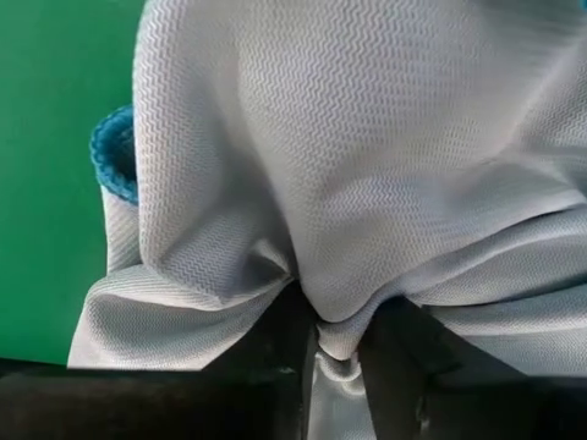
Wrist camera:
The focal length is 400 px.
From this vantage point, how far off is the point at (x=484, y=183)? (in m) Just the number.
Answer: 0.081
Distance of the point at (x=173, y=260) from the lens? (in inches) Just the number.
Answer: 3.3
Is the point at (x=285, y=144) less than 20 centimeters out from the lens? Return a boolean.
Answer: True
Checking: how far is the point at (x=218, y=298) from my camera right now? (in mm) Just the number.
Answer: 88
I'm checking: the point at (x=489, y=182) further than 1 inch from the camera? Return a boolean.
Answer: True
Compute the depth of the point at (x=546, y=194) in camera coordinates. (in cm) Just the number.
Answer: 8.2
